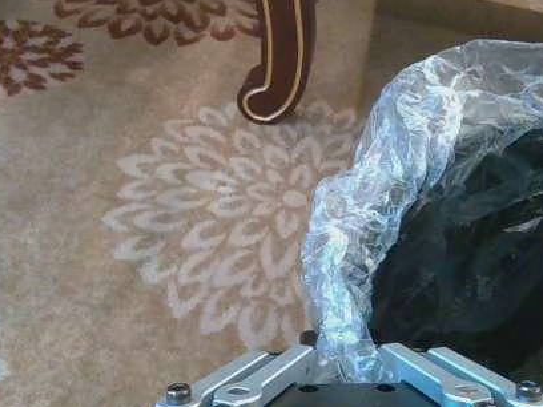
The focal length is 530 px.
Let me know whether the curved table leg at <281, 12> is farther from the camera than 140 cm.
No.
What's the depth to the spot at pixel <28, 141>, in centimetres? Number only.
73.0
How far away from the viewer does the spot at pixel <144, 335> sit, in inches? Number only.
21.4
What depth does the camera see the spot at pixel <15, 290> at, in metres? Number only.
0.568
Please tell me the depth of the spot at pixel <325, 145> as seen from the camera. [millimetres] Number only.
785
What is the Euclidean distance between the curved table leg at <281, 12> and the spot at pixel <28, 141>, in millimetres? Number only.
376
